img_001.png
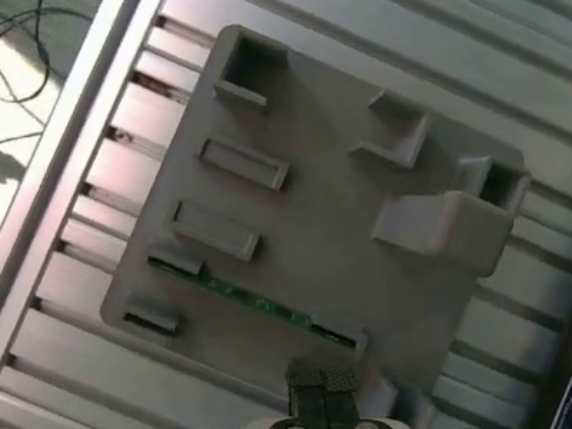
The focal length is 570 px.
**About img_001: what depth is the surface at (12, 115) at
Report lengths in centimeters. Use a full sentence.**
Relative to the camera, the surface at (12, 115) sits at a depth of 117.0 cm.

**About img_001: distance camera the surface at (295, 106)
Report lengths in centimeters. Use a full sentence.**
The distance between the lens and the surface at (295, 106) is 36.0 cm.

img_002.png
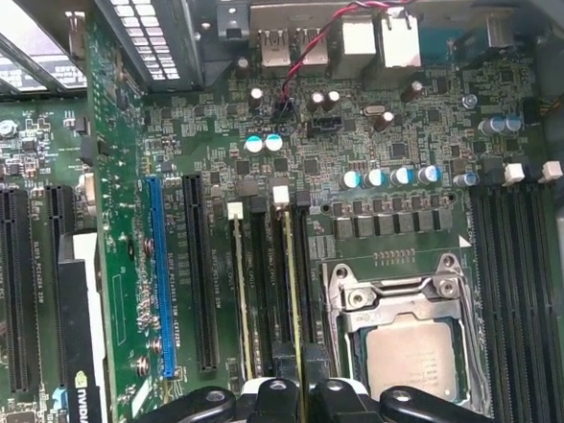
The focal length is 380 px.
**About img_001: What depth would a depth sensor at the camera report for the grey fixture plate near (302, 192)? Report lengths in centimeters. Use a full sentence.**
Measured from the camera, the grey fixture plate near (302, 192) is 36.3 cm away.

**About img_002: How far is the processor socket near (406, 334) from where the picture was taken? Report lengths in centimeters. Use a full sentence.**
The depth of the processor socket near (406, 334) is 18.4 cm.

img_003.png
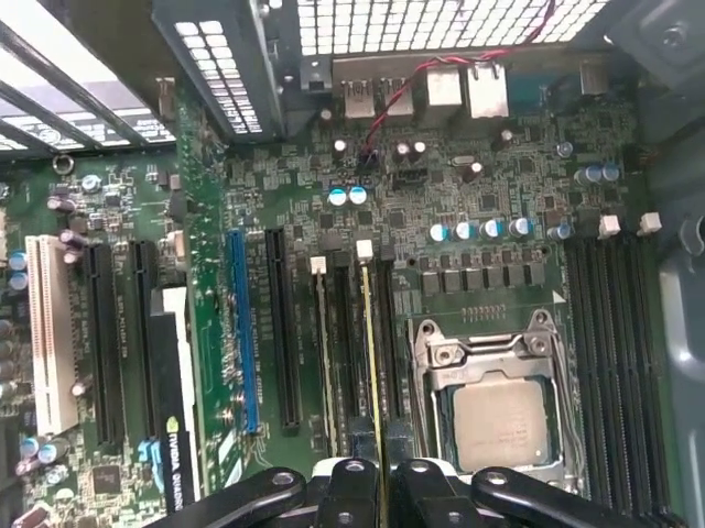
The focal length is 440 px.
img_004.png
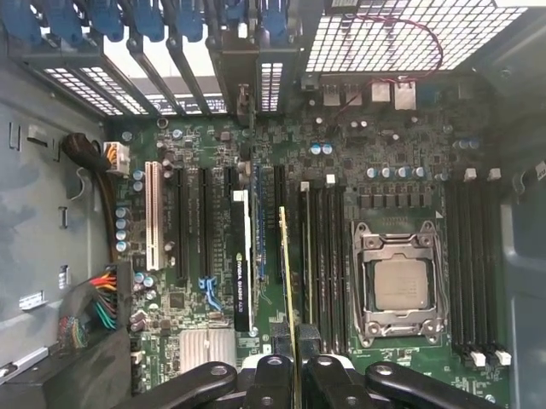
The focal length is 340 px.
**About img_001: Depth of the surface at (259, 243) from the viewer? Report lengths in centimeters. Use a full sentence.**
The range from the camera to the surface at (259, 243) is 36.3 cm.

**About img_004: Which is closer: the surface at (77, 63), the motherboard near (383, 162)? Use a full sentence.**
Comparing the surface at (77, 63) with the motherboard near (383, 162), the nearer to the camera is the surface at (77, 63).

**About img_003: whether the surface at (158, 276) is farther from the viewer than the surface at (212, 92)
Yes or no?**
Yes.

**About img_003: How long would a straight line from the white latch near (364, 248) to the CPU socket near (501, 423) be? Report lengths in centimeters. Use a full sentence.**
The estimated distance from the CPU socket near (501, 423) to the white latch near (364, 248) is 10.4 cm.

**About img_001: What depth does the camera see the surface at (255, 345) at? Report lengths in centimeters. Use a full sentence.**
The range from the camera to the surface at (255, 345) is 36.7 cm.

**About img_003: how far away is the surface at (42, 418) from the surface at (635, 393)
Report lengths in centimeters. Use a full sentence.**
Taking depth into account, the surface at (635, 393) and the surface at (42, 418) are 27.1 cm apart.

